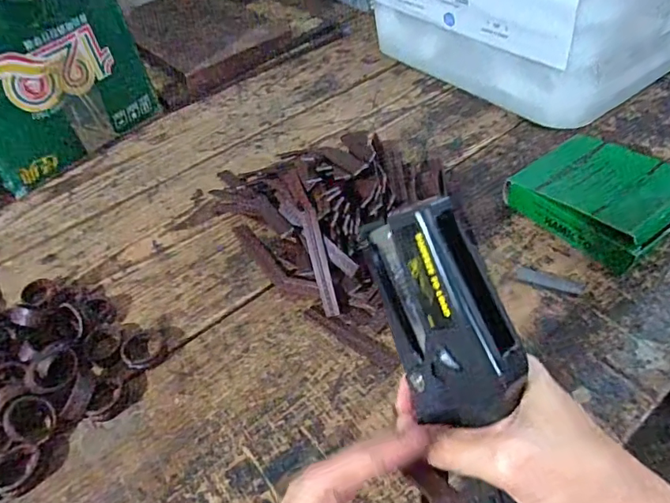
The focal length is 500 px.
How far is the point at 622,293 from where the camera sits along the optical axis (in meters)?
0.412

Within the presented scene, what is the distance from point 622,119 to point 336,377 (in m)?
0.466

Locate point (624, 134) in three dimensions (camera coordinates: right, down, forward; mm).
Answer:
(329, -133, 565)

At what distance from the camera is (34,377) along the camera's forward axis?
37.3 centimetres

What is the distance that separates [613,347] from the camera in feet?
1.252

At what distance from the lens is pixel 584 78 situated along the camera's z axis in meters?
0.523

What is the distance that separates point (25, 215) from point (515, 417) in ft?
1.806

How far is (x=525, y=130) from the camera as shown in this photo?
582mm

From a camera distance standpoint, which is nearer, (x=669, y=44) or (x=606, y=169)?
(x=606, y=169)

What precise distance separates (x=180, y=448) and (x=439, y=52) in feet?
1.800

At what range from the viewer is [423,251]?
220 mm

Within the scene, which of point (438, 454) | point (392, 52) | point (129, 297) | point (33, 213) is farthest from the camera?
point (392, 52)

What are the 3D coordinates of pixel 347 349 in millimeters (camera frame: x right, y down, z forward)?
(10, 78, 396)

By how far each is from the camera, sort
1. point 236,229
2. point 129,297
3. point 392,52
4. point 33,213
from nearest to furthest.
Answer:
point 129,297
point 236,229
point 33,213
point 392,52

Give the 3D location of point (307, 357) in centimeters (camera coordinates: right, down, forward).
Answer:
(-2.2, 8.4, 39.7)

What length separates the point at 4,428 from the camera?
1.163ft

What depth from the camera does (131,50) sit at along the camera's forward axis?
607 millimetres

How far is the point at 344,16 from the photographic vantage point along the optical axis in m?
0.822

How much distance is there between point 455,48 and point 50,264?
0.520 metres

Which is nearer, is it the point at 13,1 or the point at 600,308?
the point at 600,308

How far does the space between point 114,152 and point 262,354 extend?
1.238ft

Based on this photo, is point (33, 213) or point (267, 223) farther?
point (33, 213)

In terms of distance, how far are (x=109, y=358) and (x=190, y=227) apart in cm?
16.1
